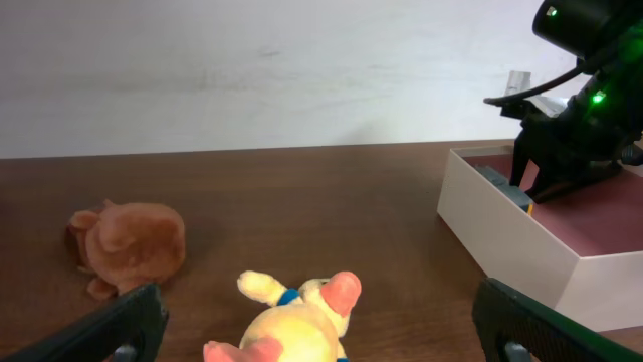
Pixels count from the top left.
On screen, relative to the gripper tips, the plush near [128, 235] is higher.
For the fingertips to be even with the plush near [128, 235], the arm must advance 17 cm.
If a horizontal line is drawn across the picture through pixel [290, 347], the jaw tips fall above it.
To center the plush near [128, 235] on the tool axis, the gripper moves 17 cm to the left and 10 cm down.
